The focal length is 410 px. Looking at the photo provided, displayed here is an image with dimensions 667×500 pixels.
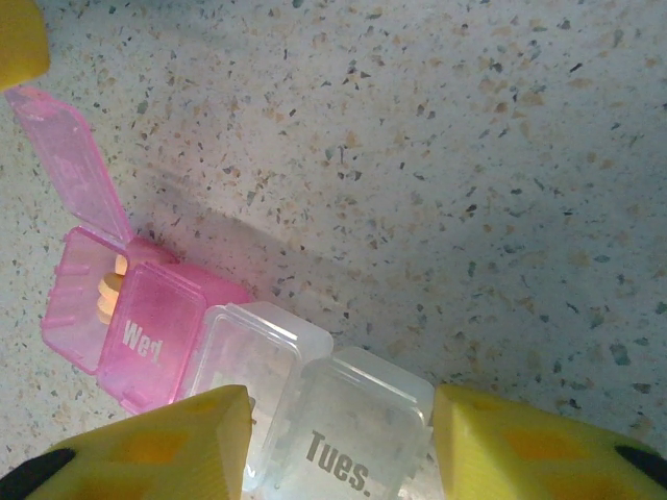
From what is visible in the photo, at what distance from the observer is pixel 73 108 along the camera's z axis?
149mm

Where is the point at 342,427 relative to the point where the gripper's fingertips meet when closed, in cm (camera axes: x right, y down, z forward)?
(0.0, 0.5, 0.1)

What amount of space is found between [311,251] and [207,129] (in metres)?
0.05

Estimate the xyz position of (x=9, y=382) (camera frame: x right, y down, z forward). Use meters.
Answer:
(-0.132, 0.052, 0.164)

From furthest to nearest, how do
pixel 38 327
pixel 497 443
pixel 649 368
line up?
pixel 38 327 → pixel 649 368 → pixel 497 443

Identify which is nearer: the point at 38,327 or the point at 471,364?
the point at 471,364

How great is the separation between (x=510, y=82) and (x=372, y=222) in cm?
4.6

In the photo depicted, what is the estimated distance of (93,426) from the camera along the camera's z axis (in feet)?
0.48

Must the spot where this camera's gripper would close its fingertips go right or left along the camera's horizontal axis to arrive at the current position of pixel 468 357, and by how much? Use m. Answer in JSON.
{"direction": "right", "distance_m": 0.031}

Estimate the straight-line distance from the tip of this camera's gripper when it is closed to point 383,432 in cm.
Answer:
1.1

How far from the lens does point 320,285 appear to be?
0.11 meters

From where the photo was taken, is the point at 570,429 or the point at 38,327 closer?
the point at 570,429

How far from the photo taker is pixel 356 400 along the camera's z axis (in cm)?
9.3

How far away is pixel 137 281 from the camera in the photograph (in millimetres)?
110

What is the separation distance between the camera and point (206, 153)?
0.419ft

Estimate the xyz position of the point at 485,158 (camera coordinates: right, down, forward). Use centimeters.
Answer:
(3.6, -2.3, 9.7)

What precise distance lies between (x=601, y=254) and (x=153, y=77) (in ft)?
0.46

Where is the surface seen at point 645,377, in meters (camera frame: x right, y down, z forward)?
(0.066, 0.026, 0.086)

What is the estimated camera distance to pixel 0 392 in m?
0.17

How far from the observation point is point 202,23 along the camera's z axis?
128mm

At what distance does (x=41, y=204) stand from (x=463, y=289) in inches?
6.26

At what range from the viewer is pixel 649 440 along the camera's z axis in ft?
0.28

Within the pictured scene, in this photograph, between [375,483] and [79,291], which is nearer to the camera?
[375,483]

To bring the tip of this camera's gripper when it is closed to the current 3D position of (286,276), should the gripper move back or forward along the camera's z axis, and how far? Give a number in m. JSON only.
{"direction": "forward", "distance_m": 0.024}

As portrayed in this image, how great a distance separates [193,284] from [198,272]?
0.01 m

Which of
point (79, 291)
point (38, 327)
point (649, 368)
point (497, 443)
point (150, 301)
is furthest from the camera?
point (38, 327)

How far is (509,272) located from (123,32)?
0.485 feet
